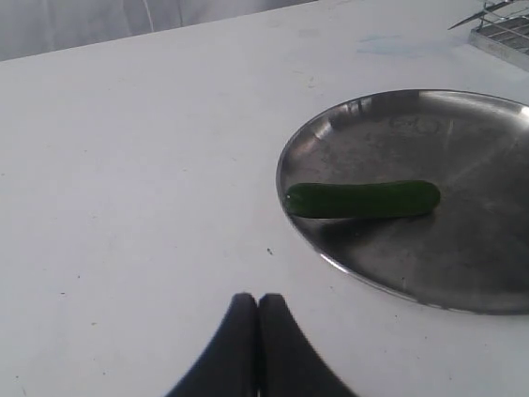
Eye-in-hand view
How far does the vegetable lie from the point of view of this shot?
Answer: ~31.7 cm
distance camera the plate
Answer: ~30.2 cm
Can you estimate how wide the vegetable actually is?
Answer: ~2.5 cm
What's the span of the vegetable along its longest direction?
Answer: ~11.1 cm
